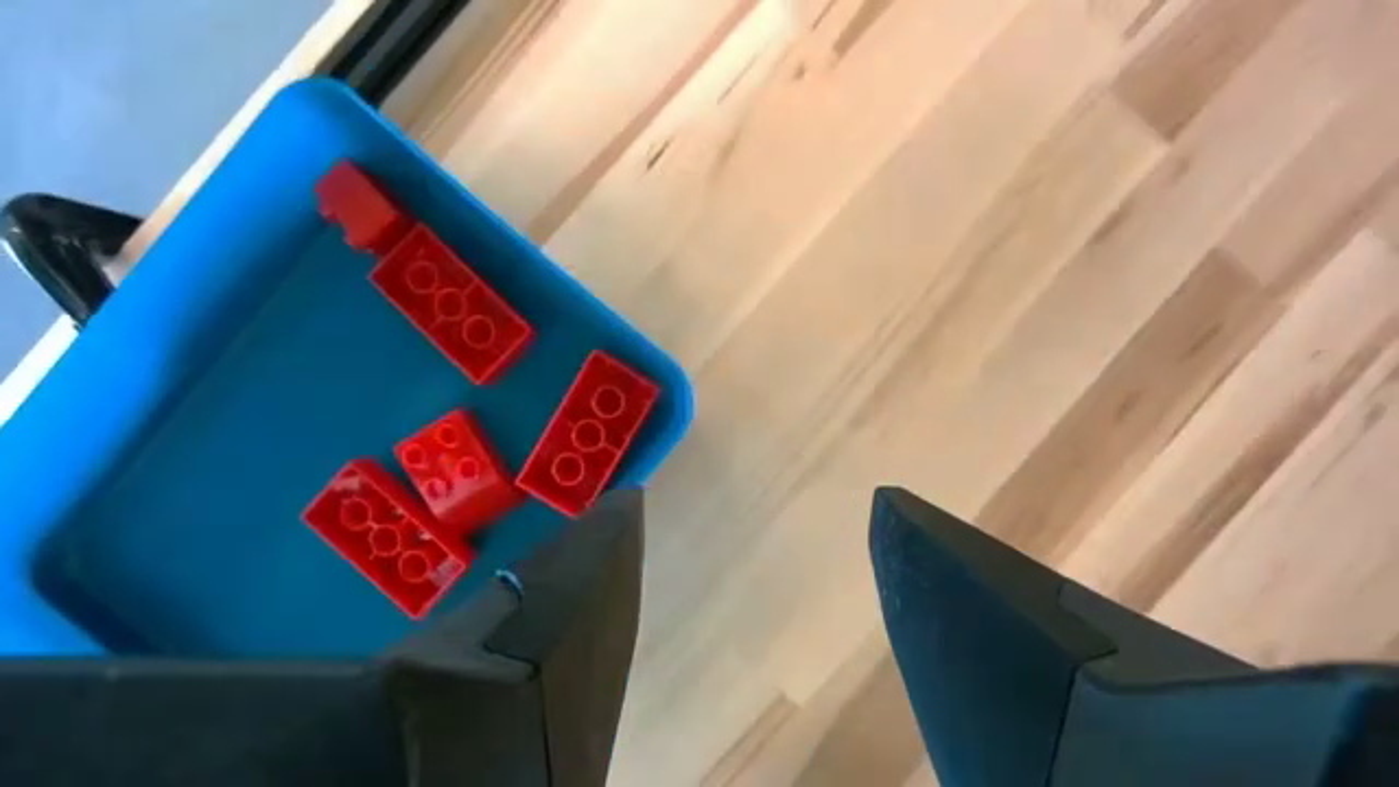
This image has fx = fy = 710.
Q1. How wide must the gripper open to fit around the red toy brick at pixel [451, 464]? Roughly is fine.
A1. 3 centimeters.

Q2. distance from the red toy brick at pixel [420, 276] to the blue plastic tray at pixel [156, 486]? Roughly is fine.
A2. 16 centimeters.

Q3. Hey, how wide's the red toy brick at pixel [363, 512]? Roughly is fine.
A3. 4 centimeters.

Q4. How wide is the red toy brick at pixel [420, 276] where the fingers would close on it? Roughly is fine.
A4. 3 centimeters.

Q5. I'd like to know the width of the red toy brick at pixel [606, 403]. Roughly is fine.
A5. 3 centimeters.

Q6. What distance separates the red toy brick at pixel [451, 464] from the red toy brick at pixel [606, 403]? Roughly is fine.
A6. 7 centimeters.

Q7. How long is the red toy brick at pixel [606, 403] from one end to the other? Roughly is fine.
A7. 6 centimeters.

